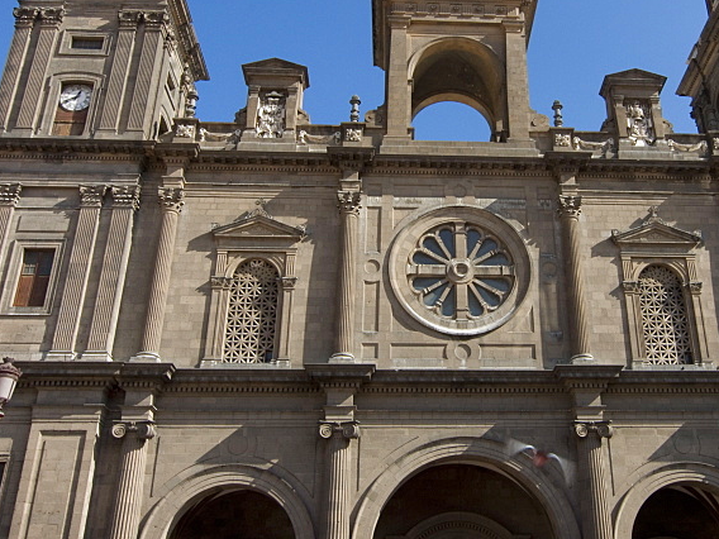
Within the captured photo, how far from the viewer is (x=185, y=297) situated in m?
22.6

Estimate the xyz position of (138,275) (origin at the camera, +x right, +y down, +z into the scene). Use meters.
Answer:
(-5.43, 0.12, 22.86)

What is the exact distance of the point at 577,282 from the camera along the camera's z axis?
72.3 feet

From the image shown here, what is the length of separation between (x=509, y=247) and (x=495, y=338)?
8.62ft

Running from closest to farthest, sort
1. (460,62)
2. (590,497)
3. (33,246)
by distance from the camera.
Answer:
(590,497) → (33,246) → (460,62)

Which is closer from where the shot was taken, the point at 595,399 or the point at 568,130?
the point at 595,399

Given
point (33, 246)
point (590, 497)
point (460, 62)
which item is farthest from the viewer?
point (460, 62)

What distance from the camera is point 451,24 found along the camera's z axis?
26115mm

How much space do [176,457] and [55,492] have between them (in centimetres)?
251

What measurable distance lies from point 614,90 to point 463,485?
39.3ft

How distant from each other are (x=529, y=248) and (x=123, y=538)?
11648 millimetres

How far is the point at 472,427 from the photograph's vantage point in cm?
2065

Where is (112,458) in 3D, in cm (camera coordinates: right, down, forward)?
(-537, 413, 2053)

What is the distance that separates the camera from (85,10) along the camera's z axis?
26.7 meters

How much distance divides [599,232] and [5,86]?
54.6 ft

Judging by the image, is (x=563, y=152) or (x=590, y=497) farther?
(x=563, y=152)

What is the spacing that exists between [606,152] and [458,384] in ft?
27.3

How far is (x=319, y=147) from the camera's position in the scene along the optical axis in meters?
24.4

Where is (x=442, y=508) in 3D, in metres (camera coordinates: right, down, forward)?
(2.10, 5.98, 22.53)

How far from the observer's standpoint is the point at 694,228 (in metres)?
23.1

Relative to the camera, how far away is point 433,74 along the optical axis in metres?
28.5

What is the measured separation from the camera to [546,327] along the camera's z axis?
21948 millimetres
